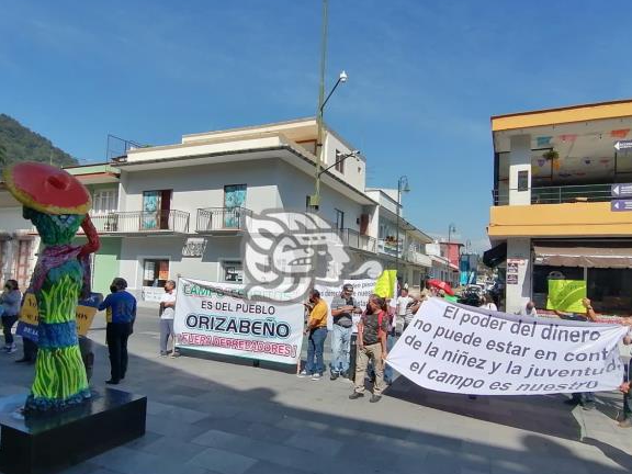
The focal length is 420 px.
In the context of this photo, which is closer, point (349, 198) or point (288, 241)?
point (288, 241)

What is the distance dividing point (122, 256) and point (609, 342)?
22.7 m

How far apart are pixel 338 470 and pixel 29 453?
108 inches

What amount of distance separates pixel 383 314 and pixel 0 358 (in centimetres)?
729

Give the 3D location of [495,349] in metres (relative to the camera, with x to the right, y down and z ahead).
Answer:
(2.50, 1.57, 5.84)

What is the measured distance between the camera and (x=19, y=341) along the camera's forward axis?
9.60 m

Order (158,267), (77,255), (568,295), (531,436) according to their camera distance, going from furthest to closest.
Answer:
(158,267) → (568,295) → (531,436) → (77,255)

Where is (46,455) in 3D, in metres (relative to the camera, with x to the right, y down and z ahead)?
(-2.35, 1.91, 3.57)

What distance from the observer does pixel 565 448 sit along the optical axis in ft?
16.6

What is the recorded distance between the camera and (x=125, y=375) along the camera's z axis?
23.6 feet

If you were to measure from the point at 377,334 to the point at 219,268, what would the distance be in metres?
15.1

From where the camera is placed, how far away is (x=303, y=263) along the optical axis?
2120cm

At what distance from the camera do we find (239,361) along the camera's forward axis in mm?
8954

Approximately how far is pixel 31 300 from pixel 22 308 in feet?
1.50

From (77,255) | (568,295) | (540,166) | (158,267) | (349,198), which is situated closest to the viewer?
(77,255)

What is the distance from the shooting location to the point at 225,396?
6.37 meters

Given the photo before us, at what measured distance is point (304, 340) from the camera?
458 inches

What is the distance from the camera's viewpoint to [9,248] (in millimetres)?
25994

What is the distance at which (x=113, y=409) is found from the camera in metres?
4.23

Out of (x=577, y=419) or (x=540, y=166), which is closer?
(x=577, y=419)

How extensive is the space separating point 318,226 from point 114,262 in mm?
11572

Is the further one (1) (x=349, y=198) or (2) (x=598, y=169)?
(1) (x=349, y=198)

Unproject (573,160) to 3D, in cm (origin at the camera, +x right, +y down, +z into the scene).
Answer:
(1084, -319, 1808)
